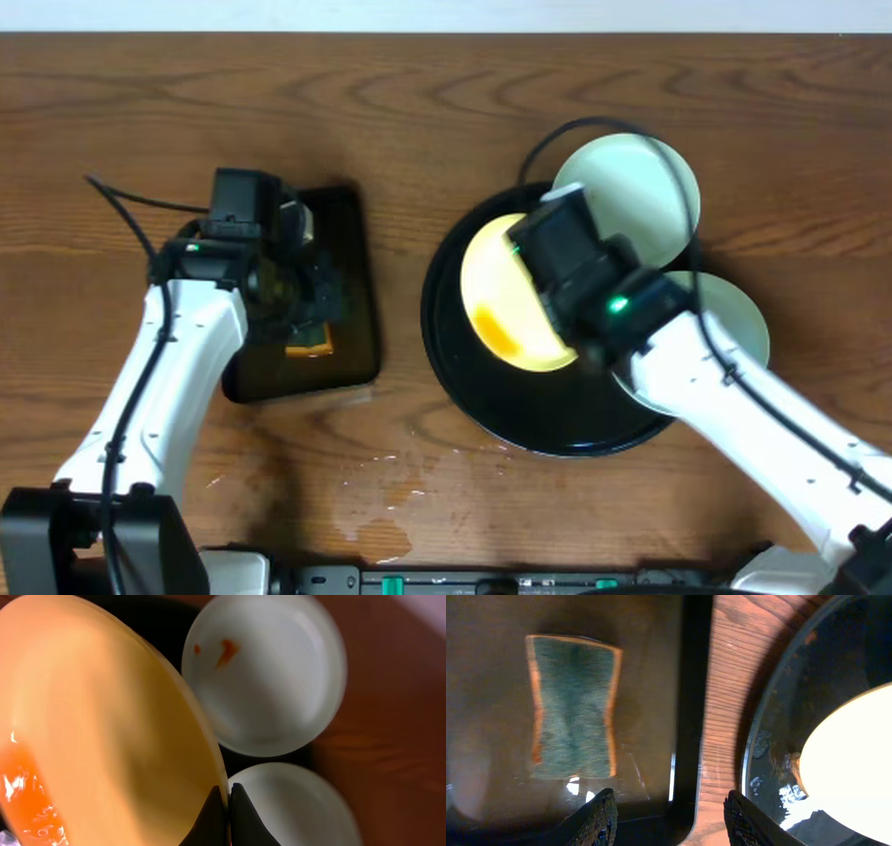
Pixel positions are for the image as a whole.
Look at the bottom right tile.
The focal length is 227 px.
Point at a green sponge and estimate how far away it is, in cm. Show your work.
Location: (571, 706)
Opposite edges: (567, 778), (574, 638)
Span in the image = sqrt((574 - 567)^2 + (778 - 638)^2) = 140 px
True span ≈ 9.0 cm
Distance = focal length * true span / span in the image = 227 * 9.0 / 140 = 14.6 cm
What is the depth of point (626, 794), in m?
0.194
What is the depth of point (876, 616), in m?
0.226
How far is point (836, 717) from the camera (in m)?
0.184
